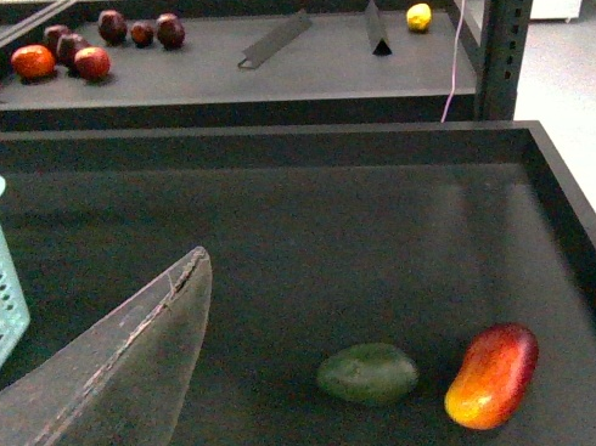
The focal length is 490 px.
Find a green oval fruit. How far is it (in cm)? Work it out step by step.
Pixel: (367, 374)
Edges: (316, 374), (419, 374)
Size in pixels = 419 − 316 = 103 px
Real size ≈ 10.2 cm
Distance from the camera = focal length × real size / size in pixels = 490 × 10.2 / 103 = 48.5 cm
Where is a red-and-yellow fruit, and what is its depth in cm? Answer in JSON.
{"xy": [493, 374], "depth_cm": 45.3}
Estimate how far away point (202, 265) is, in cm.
9.3
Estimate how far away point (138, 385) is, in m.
0.07
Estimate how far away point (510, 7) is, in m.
0.73
